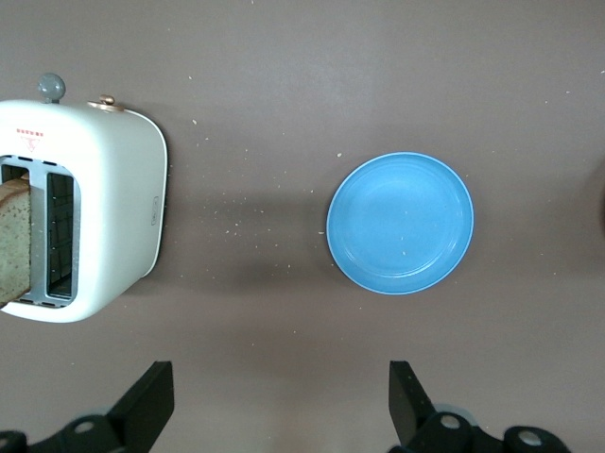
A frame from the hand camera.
left/right + up/down from the tool axis to the toaster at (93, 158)
Use centimeters. A rough figure will do. 19 cm left and 11 cm up
What left-right shift would put the TCP in line with the blue plate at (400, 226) in centimeters? A rough figure will do. 14 cm right
gripper has to go left to reach the slice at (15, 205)? Return a boolean. true
I'm the arm. In my wrist camera, how far is the blue plate above or below where I'm pointing in centimeters? A rough figure will do. 4 cm up
Find the distance between the toaster and the camera. Use centimeters. A rough figure will do. 34 cm
Tell me whether the jaws would still fall short of the blue plate once pushed 83 cm along their axis. Return a boolean. false
Quick one: depth of the slice in centimeters? A rough figure will do. 33 cm
